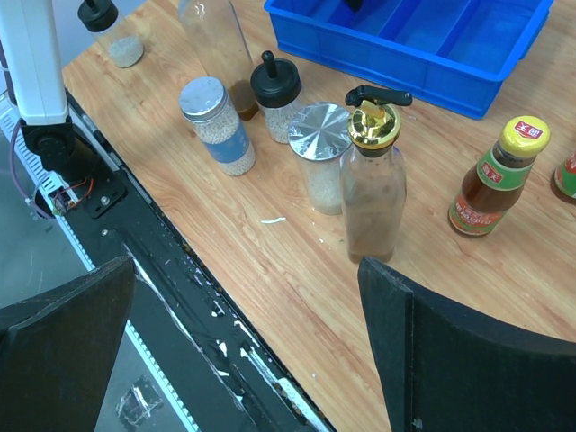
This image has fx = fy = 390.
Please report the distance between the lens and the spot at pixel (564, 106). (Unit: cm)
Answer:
approx. 51.8 centimetres
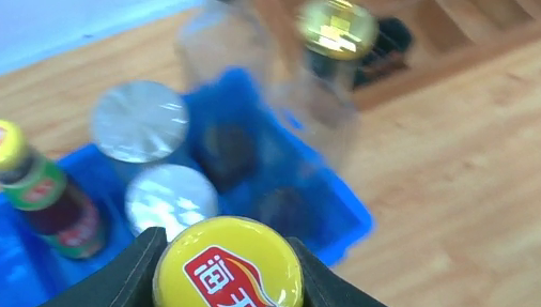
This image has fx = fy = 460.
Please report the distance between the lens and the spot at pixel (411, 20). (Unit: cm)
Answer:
approx. 59.3 centimetres
